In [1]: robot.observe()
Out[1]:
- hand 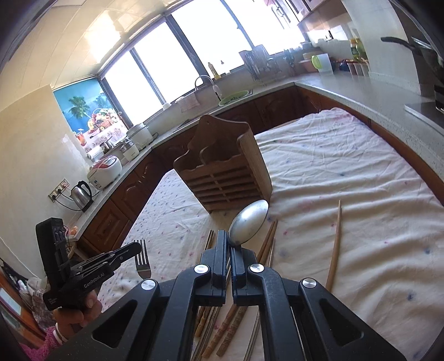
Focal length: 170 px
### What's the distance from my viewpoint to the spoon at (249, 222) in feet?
The spoon at (249, 222) sits about 0.3 ft away.

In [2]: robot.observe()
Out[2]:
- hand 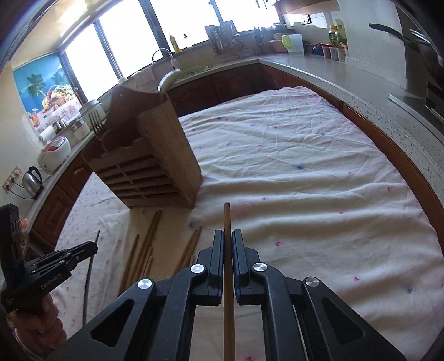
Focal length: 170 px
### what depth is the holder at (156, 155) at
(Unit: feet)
It's roughly 0.5 ft from the lens.

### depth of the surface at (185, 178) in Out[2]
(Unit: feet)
I'd say 0.7 ft.

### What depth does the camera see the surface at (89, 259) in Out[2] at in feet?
0.7 ft or so.

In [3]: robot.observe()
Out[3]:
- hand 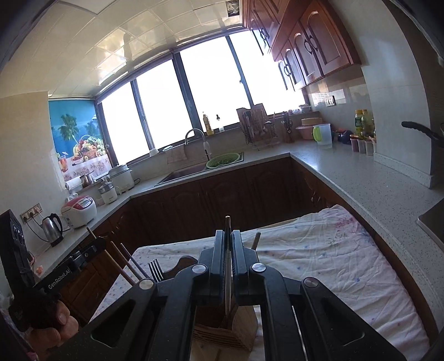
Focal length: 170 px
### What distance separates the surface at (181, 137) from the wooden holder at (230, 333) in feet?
They're about 6.6 ft apart.

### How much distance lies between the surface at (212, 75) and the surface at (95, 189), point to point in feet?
roughly 6.0 ft

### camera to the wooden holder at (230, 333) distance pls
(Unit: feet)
Looks like 0.5 ft.

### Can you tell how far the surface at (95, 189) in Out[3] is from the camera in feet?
Approximately 4.9 ft.

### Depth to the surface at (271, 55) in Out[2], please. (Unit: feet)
I'd estimate 3.1 ft.

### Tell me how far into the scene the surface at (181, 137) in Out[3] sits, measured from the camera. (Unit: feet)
It's about 6.3 ft away.

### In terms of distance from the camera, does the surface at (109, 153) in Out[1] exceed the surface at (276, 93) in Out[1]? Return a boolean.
true

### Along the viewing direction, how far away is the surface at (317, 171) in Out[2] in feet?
It's roughly 0.7 ft from the lens.

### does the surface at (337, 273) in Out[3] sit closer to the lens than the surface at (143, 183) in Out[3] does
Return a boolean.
true

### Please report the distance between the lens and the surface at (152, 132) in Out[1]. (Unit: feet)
Approximately 6.7 ft.

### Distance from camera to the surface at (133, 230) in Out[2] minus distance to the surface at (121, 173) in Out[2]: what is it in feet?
The surface at (133, 230) in Out[2] sits 0.1 ft further back.

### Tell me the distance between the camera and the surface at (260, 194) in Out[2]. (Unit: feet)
I'd estimate 0.7 ft.

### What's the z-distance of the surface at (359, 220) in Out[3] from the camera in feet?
Looks like 1.3 ft.

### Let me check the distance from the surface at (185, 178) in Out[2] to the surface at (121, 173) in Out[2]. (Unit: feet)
approx 0.3 ft

